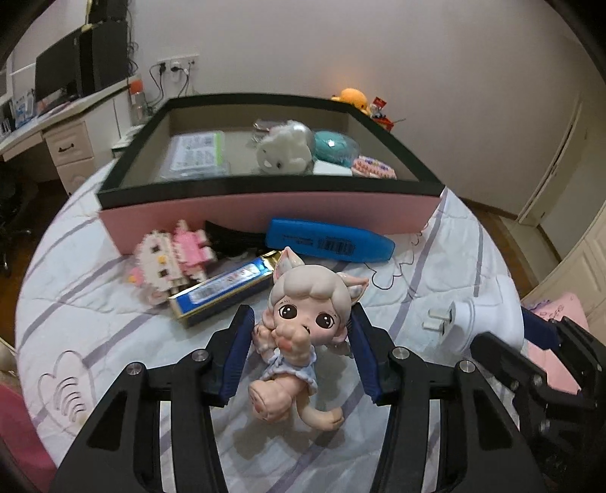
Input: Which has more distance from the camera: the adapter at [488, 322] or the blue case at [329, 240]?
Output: It's the blue case.
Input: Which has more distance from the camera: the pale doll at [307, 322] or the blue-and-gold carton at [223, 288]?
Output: It's the blue-and-gold carton.
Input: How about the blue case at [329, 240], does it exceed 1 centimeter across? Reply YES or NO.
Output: YES.
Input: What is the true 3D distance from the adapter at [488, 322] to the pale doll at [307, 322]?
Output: Around 4.0 inches.
